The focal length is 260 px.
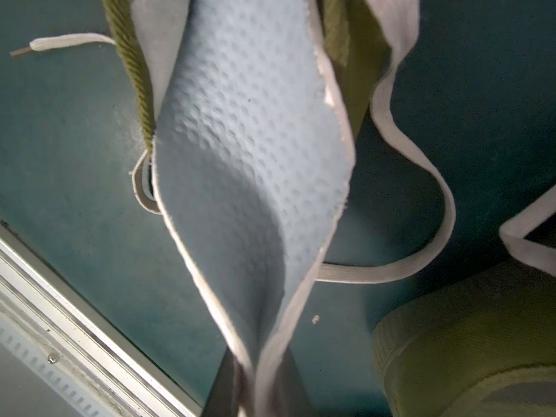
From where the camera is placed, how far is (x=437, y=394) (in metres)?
0.14

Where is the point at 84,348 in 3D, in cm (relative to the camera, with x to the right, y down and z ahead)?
(-19.9, 13.4, 24.6)

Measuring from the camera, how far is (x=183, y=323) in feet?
0.72

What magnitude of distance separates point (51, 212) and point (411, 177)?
0.27 m

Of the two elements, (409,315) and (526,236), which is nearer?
(526,236)

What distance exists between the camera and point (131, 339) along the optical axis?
0.23 meters

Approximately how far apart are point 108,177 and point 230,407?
0.585 feet

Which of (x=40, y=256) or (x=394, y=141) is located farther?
(x=40, y=256)

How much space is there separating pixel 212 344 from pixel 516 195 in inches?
9.03

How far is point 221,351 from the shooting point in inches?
8.79

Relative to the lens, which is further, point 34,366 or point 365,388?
point 34,366

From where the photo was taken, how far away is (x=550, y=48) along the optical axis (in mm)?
135

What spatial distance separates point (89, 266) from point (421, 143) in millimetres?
266

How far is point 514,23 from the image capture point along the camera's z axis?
13.3 centimetres

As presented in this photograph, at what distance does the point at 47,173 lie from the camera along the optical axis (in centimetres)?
18.8

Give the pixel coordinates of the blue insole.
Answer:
[247,138]

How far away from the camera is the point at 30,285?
227 millimetres

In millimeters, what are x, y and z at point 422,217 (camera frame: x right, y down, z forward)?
(85, 5, 166)
